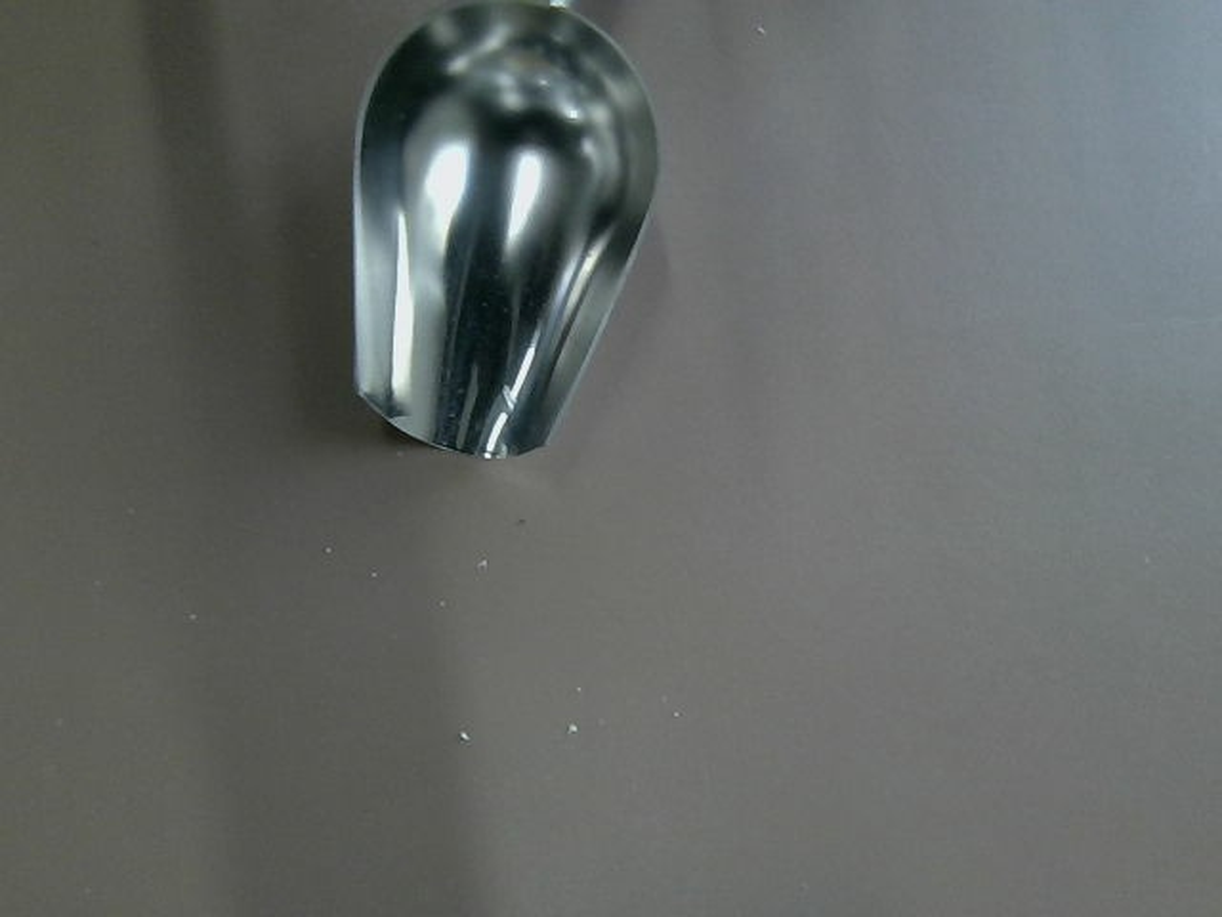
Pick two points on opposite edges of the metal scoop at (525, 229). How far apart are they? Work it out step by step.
True span ≈ 9.4 cm
Opposite edges: (354, 229), (640, 229)
Apparent span = 640 − 354 = 286 px
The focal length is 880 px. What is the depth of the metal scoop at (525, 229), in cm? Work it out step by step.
Distance from the camera = focal length × true span / apparent span = 880 × 9.4 / 286 = 28.9 cm
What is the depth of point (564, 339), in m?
0.302
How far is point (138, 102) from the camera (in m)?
0.315
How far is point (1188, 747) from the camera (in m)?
0.325
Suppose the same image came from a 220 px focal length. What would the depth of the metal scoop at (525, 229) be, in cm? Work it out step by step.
Distance from the camera = focal length × true span / apparent span = 220 × 9.4 / 286 = 7.2 cm
